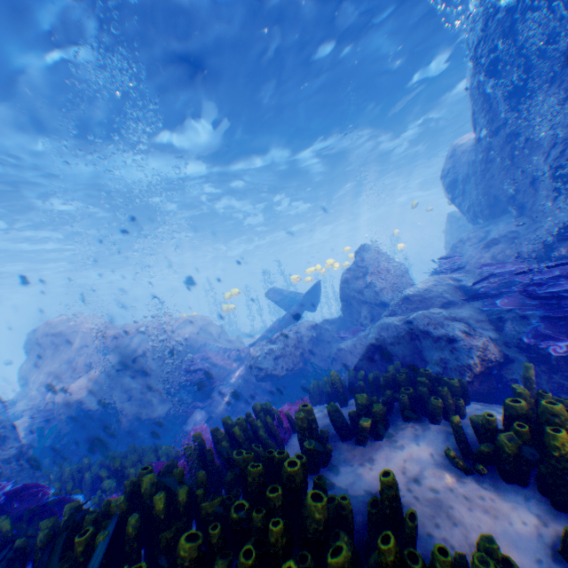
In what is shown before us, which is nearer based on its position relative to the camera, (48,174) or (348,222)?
(48,174)

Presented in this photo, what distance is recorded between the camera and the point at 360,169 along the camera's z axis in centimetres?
2362

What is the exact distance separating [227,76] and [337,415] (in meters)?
12.7

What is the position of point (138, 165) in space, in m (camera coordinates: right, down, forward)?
(-8.08, -6.60, 15.81)

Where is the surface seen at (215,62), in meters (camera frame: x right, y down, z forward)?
(-2.53, -8.13, 10.43)

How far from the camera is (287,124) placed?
599 inches

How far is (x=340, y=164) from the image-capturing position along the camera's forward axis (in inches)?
859

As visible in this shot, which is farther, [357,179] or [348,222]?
[348,222]

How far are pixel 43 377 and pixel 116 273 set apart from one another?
3152 centimetres

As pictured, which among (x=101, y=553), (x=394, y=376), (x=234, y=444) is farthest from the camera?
(x=394, y=376)

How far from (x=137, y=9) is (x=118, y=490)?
38.9 feet

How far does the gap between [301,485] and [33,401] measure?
15.9 meters

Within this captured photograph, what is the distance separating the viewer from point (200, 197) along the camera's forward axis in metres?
21.9

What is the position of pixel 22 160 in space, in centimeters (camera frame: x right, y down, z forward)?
(-1219, -577, 1324)

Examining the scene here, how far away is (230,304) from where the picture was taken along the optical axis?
58.9 ft

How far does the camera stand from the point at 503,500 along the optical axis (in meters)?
2.59

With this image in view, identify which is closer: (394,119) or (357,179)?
(394,119)

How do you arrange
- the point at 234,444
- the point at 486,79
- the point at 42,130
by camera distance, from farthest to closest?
the point at 42,130, the point at 486,79, the point at 234,444

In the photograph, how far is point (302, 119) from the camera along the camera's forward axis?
15.0 metres

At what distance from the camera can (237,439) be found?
3.56 metres

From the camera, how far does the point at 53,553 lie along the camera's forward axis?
7.16ft

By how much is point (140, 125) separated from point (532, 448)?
52.3 ft

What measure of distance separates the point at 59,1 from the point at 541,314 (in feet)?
44.3
